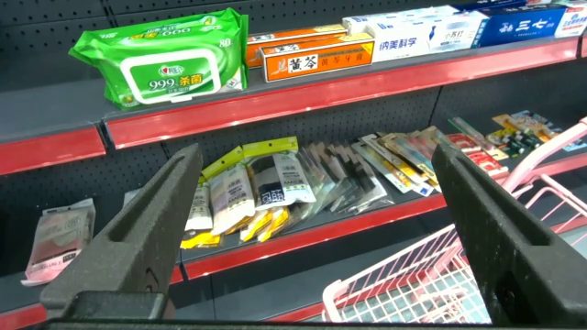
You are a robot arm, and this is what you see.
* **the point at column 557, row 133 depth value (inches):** 39.0
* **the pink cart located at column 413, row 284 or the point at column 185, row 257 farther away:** pink cart located at column 413, row 284
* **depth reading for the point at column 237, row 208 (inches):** 28.1
